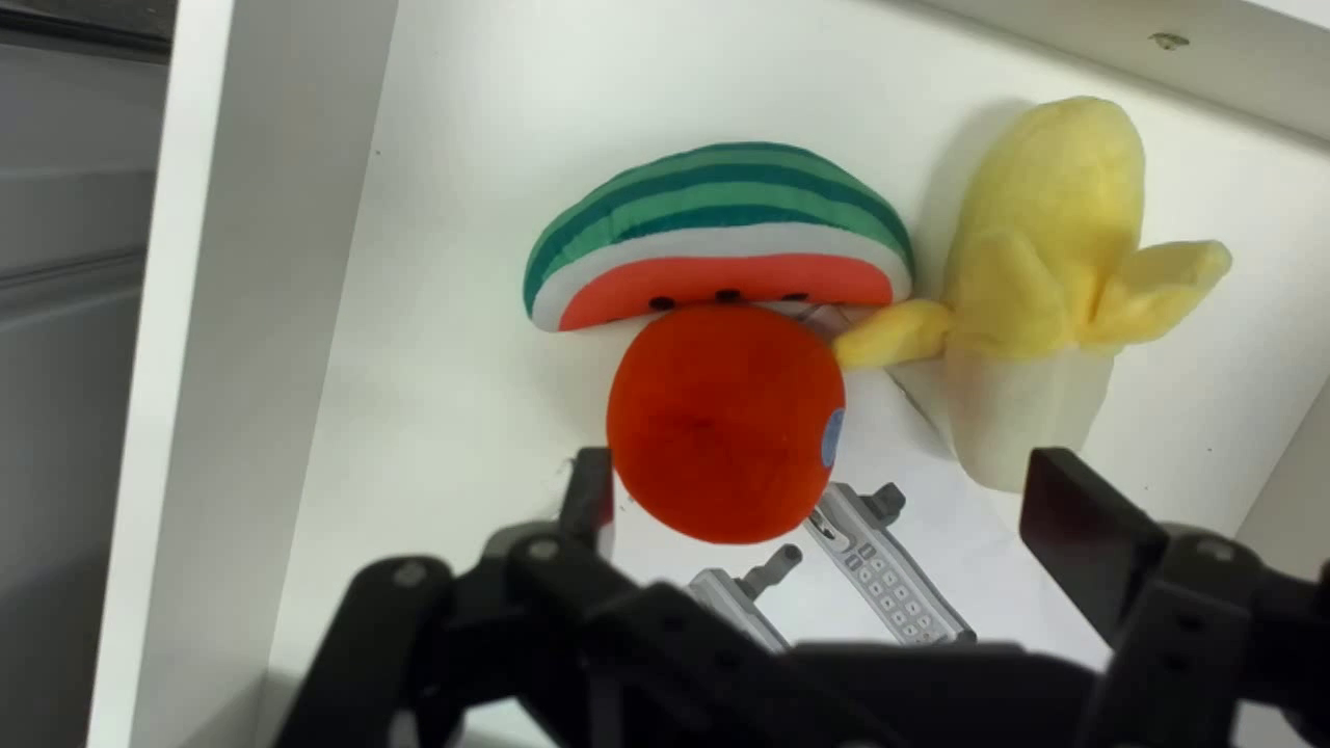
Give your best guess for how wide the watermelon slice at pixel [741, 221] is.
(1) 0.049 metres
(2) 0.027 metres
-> 1
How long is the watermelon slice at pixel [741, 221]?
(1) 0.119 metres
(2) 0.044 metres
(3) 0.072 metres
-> 1
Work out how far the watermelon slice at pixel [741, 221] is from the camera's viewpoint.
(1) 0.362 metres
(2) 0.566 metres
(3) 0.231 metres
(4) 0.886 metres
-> 3
